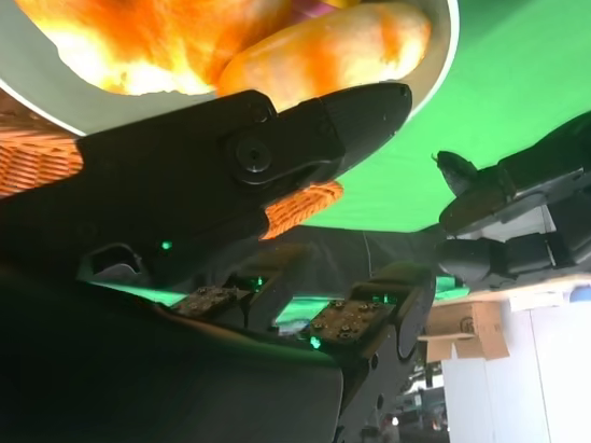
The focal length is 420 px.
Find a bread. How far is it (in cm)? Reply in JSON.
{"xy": [323, 46], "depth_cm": 16.0}
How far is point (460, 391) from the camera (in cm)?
296.1
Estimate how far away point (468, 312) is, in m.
2.480
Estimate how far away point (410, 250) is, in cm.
126.0
